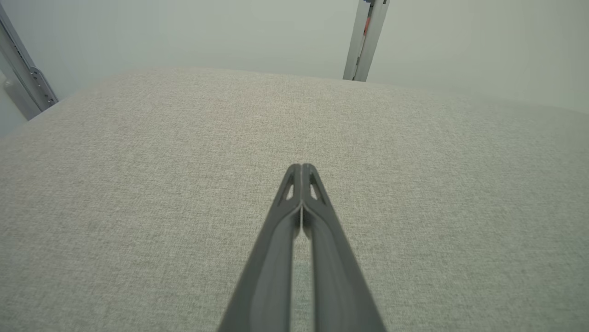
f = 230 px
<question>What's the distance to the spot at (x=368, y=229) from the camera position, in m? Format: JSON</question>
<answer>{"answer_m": 0.174}</answer>
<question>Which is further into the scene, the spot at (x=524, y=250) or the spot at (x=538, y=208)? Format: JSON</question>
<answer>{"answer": "spot at (x=538, y=208)"}</answer>
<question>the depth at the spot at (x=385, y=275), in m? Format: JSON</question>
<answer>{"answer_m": 0.152}</answer>
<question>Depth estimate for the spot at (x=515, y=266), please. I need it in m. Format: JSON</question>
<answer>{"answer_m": 0.162}</answer>
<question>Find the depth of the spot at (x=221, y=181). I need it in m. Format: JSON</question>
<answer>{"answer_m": 0.195}</answer>
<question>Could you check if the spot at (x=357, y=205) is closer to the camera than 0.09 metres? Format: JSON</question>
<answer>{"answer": false}</answer>
